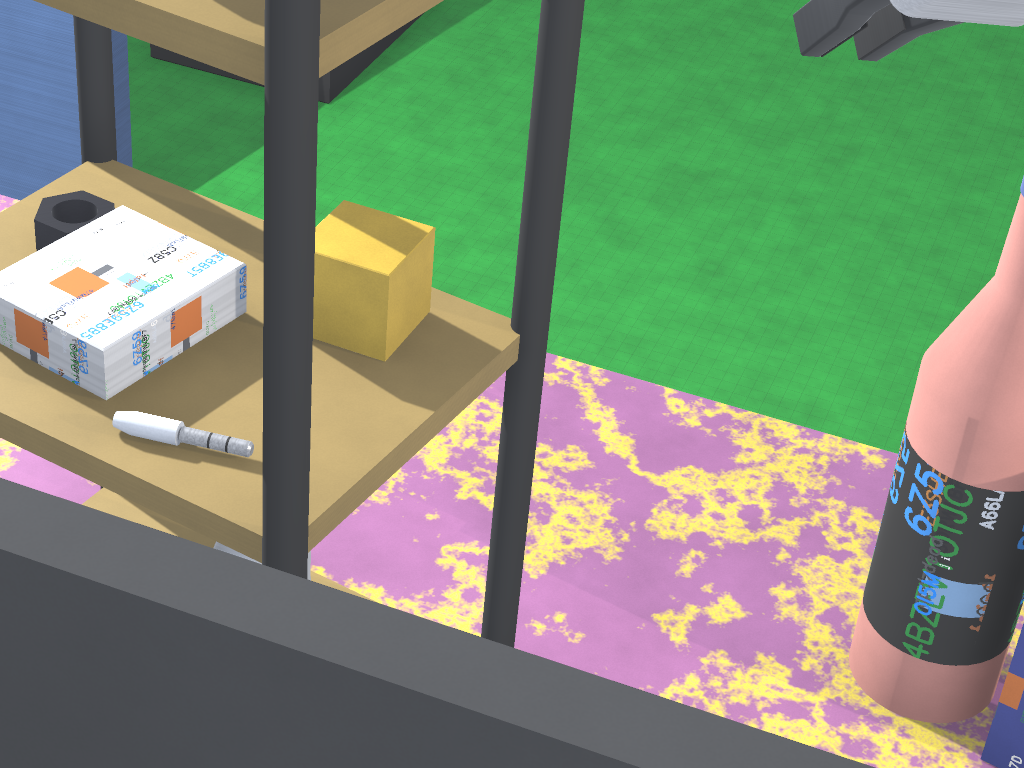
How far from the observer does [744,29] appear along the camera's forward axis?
3524 mm

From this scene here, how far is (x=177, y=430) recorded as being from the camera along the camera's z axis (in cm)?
76.0

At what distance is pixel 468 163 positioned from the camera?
3052 mm

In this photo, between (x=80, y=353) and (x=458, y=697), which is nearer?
(x=458, y=697)

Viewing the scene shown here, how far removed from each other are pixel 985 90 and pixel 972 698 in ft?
8.496

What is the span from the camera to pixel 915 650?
953 mm

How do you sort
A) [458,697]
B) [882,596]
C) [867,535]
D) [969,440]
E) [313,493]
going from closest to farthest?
[458,697], [313,493], [969,440], [882,596], [867,535]

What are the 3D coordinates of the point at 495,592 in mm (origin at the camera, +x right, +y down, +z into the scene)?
(-8, 100, 934)

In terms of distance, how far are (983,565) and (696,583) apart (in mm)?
182

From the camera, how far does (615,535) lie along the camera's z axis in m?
1.075

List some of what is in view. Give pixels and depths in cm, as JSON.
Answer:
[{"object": "plug", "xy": [177, 433], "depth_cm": 76.1}]

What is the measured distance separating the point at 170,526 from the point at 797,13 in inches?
17.73

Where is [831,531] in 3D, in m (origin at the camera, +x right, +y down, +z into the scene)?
(0.179, 0.083, 1.092)

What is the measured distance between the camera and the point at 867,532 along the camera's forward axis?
1094 mm

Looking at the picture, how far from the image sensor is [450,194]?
2.971 meters

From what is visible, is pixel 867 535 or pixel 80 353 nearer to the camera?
pixel 80 353

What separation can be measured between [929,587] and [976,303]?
0.474 feet

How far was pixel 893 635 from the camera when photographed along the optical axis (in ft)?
3.144
